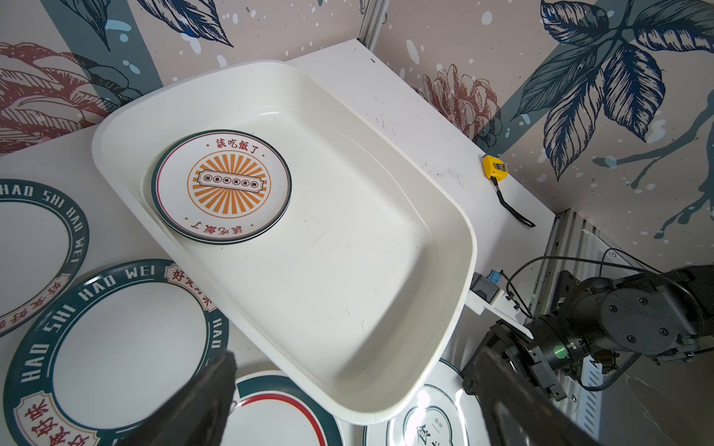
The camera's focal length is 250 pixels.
To center the green-rimmed plate located at x=276, y=417 on the tool axis, the gripper moves 0.09 m left and 0.22 m down.
